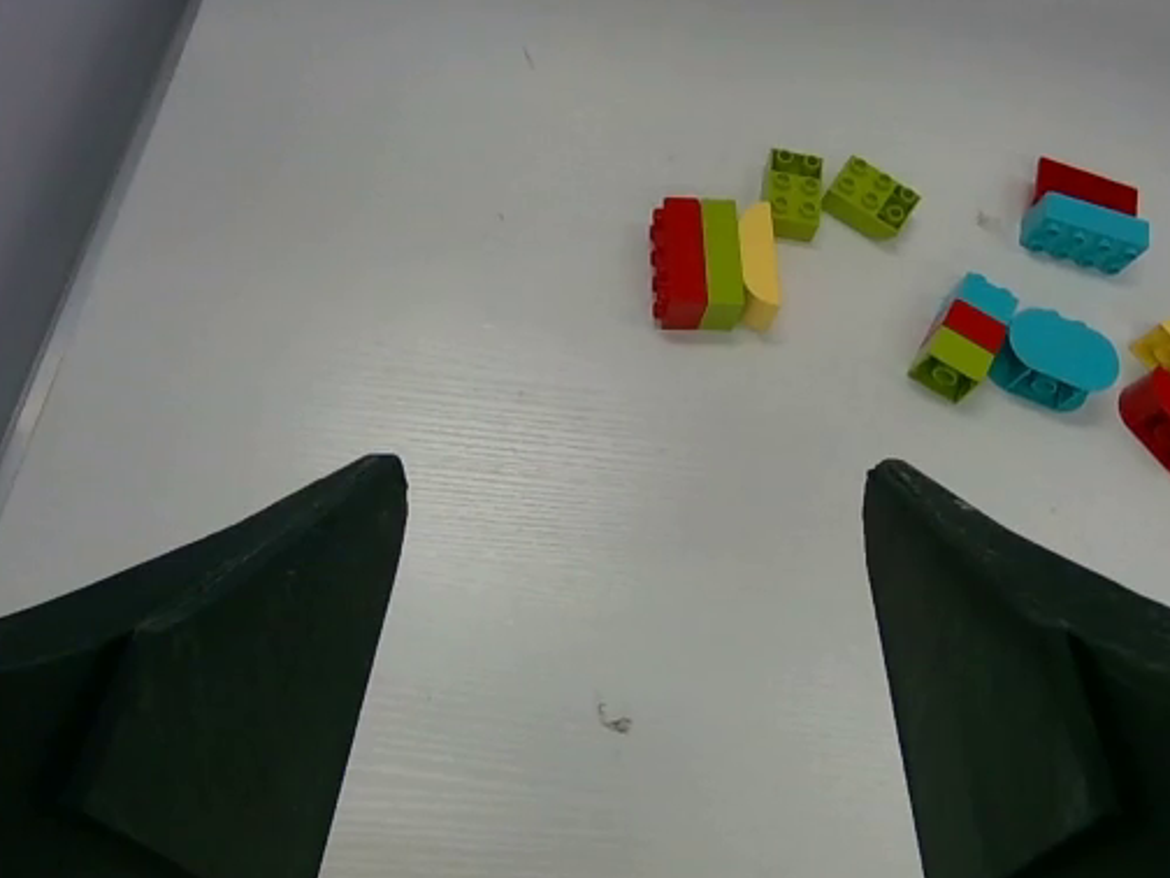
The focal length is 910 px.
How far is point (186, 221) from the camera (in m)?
0.472
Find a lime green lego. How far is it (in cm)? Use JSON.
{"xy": [869, 200], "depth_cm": 50.9}
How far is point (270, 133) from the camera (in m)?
0.501
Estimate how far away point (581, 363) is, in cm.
46.9
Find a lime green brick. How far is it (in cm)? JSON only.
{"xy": [720, 212], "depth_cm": 48.0}
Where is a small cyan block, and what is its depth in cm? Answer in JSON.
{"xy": [1092, 235], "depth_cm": 51.4}
